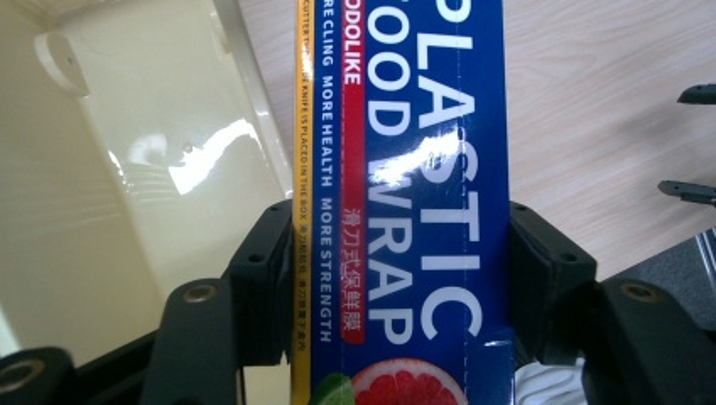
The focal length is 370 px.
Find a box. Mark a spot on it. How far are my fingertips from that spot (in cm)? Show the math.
Where the fingertips would meet: pixel (389, 227), depth: about 11.4 cm
Box: pixel (404, 331), depth: about 8.3 cm
Forward = object depth - fingertip depth = 8.3 - 11.4 = -3.1 cm
Right of the fingertips: about 0.1 cm
Down from the fingertips: about 2.2 cm
Straight-line distance = sqrt(forward^2 + right^2 + down^2) = sqrt((-3.1)^2 + 0.1^2 + 2.2^2) = 3.8 cm
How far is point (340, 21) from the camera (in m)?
0.09
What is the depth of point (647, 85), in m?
0.41
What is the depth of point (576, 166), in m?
0.40
